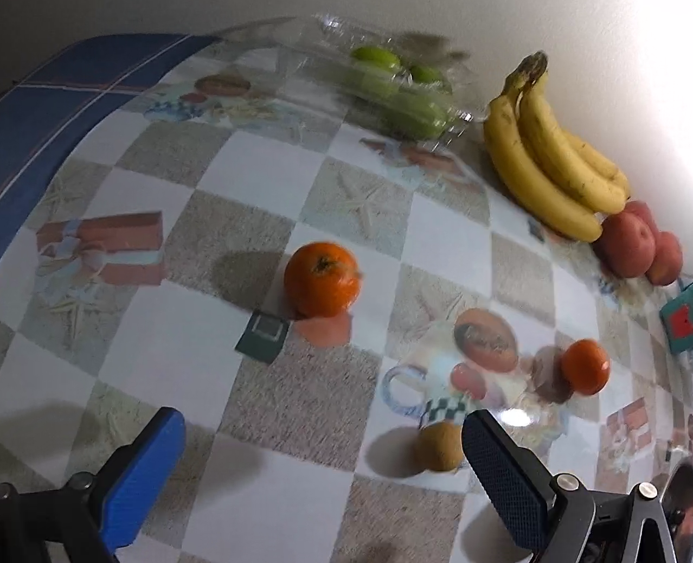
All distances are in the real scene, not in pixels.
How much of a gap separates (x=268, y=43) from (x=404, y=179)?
0.261 metres

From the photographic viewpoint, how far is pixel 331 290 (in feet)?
0.490

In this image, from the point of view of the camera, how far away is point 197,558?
0.097 meters

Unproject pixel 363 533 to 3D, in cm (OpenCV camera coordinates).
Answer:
(1.0, 11.6, 12.3)

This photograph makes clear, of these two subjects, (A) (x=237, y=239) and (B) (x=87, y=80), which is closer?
(A) (x=237, y=239)

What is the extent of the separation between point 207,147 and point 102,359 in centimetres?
15.1

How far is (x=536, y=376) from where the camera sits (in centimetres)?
19.1

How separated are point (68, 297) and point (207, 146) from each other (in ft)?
0.437

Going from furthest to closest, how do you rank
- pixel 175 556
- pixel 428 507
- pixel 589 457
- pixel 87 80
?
pixel 87 80 → pixel 589 457 → pixel 428 507 → pixel 175 556

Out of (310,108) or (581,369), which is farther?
(310,108)

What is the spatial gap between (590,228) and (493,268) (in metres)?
0.150

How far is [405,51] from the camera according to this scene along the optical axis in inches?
11.48

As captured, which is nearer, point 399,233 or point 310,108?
point 399,233

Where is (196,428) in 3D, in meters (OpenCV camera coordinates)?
(-0.066, 0.065, 0.127)

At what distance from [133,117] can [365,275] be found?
8.55 inches

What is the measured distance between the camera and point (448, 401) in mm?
166

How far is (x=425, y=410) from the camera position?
160 mm

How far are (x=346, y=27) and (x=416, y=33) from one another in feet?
0.251

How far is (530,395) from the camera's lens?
18.3 centimetres

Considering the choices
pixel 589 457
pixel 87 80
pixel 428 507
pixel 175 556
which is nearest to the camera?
pixel 175 556

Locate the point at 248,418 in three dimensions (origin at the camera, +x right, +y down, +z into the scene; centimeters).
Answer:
(-4.4, 6.1, 13.6)

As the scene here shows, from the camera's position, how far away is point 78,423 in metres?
0.108

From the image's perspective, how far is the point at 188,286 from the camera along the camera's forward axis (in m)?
0.157
